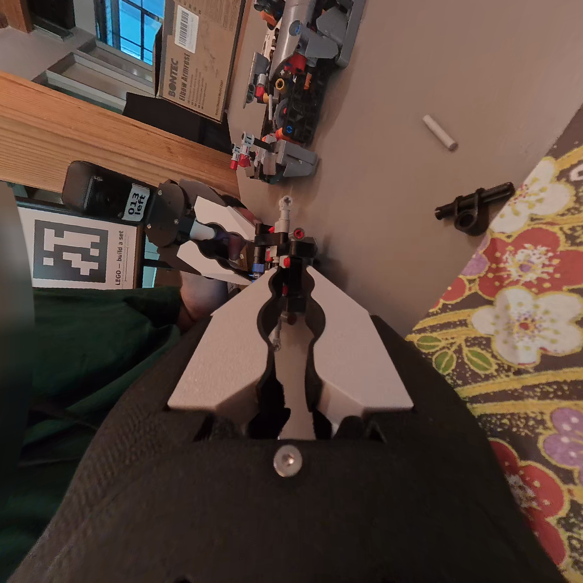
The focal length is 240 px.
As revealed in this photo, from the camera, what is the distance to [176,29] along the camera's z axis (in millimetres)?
509

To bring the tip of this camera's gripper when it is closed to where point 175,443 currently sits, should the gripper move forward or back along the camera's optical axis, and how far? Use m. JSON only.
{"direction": "back", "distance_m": 0.097}

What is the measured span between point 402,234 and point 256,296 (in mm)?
76

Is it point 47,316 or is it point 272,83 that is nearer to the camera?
point 272,83

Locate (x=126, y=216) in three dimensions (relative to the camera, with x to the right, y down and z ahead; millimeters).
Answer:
(-172, -79, 255)

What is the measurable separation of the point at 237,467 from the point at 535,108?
13.2 centimetres

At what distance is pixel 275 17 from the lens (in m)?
0.202

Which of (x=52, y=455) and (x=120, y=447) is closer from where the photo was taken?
(x=120, y=447)

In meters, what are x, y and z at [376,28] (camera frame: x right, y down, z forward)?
(0.052, -0.162, 0.150)

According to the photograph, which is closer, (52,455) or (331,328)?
(331,328)

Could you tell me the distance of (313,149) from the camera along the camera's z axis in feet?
0.677

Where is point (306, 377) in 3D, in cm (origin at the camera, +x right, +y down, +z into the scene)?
(0.5, 2.7, 7.8)

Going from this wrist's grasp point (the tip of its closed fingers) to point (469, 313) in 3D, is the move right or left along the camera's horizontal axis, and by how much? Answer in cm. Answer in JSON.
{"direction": "right", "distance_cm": 5.2}

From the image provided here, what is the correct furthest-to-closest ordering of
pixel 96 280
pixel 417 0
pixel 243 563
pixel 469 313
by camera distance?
pixel 96 280 > pixel 417 0 > pixel 469 313 > pixel 243 563

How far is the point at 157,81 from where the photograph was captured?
1.799 feet

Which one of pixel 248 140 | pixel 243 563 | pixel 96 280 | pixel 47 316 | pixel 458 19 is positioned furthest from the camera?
pixel 96 280

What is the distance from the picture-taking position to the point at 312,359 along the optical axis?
0.251ft

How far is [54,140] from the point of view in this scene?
0.534 metres

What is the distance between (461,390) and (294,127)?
0.694ft

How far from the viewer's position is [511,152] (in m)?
0.083

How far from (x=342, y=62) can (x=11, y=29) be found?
19.155ft

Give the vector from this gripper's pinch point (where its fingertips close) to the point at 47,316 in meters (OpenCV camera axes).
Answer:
(-0.335, 0.049, 0.183)

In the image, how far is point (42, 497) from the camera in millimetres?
237

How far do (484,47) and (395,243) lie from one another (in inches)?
3.08

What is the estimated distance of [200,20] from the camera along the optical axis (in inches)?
20.15

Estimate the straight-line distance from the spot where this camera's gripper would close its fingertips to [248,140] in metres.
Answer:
0.113

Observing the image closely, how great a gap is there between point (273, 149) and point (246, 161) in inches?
1.05
